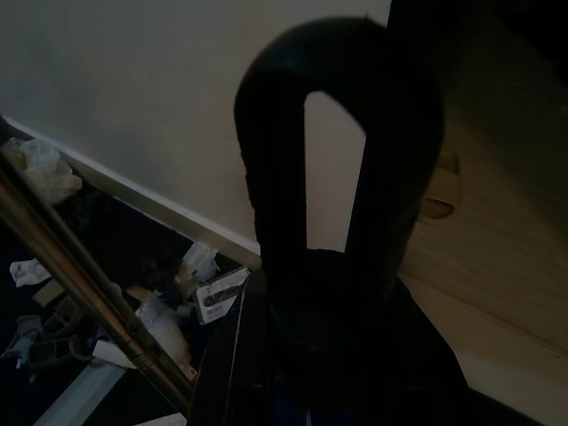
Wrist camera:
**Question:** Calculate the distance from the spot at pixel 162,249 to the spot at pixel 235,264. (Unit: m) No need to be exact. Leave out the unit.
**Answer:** 0.16

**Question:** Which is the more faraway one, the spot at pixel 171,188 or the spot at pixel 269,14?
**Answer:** spot at pixel 171,188

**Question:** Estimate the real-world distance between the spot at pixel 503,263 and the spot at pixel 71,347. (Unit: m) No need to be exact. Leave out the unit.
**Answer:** 0.88

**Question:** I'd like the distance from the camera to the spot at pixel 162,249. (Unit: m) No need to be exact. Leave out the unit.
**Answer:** 0.83

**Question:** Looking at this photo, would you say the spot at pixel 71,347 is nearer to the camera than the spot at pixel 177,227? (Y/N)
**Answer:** Y

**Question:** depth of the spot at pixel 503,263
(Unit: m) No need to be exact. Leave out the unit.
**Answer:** 0.84

